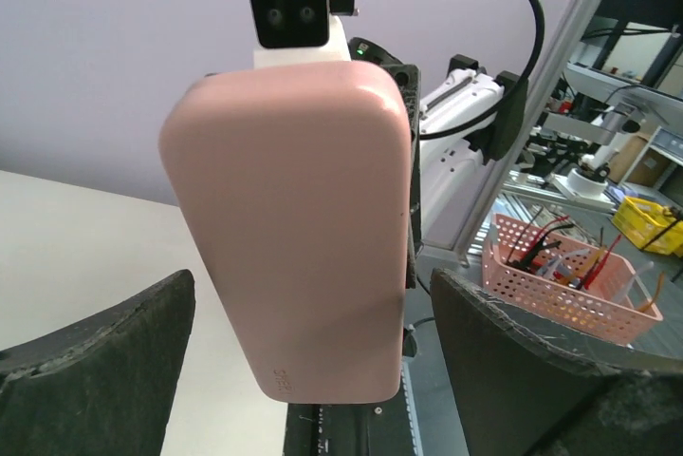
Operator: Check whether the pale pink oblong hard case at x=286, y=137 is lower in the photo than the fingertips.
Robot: No.
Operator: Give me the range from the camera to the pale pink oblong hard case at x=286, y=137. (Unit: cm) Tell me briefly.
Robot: Looks like 11 centimeters.
